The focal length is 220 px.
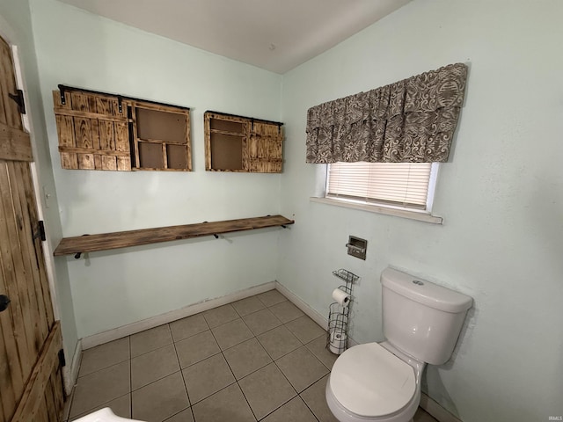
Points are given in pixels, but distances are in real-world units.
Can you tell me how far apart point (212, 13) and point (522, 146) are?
1.92 m

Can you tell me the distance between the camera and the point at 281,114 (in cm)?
248

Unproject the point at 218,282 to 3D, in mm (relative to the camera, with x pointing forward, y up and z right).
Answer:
(2367, -767, -673)

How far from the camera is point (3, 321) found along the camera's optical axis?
82cm

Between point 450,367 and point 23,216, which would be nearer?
point 23,216

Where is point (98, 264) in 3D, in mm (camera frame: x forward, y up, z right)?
(1755, -422, -1448)

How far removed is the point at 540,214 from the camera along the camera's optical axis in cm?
96

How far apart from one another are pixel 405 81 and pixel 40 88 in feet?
7.58

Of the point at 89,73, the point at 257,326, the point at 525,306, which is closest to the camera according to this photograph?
the point at 525,306

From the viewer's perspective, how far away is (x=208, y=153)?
2033 mm

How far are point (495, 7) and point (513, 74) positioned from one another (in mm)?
332

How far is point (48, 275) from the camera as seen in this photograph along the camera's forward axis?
1.28m

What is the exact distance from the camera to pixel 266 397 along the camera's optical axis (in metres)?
1.46

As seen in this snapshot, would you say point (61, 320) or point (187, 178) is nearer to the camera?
point (61, 320)

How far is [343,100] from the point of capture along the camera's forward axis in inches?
66.0

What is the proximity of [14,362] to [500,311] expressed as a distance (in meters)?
2.14

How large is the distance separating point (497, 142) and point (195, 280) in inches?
96.5

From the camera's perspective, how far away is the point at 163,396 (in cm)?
144

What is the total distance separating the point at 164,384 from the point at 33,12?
255cm

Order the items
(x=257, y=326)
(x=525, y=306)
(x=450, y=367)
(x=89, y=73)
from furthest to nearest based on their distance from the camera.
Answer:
(x=257, y=326), (x=89, y=73), (x=450, y=367), (x=525, y=306)

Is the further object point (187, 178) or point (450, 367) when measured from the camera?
point (187, 178)

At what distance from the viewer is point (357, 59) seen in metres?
1.65

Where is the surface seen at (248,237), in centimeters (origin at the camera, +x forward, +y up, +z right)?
(247, -30, -37)
